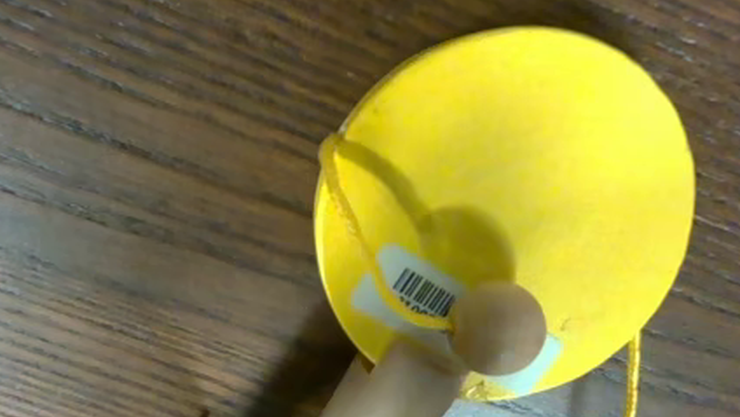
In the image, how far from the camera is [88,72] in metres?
0.076

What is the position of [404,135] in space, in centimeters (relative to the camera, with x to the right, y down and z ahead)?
(0.4, -0.9, 7.4)

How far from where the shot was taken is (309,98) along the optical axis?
0.261 ft

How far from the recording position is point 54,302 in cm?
8.4

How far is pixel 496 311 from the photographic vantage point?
0.074m

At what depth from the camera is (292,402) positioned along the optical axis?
9.2 centimetres

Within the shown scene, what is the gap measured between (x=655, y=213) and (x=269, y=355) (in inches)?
2.35

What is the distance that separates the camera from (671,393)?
0.098 metres

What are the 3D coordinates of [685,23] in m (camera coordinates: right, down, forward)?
(0.042, -0.025, 0.082)

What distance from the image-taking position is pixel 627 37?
82mm

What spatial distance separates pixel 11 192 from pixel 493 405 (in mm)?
83

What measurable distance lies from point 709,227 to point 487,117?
0.140 ft

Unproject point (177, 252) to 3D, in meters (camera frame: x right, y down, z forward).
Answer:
(-0.029, 0.007, 0.084)

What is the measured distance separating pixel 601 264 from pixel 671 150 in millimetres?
17

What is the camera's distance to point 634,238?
0.079 meters

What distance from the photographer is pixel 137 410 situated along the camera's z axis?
0.296 ft

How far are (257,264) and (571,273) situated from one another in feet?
0.148

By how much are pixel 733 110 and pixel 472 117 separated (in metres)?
0.041
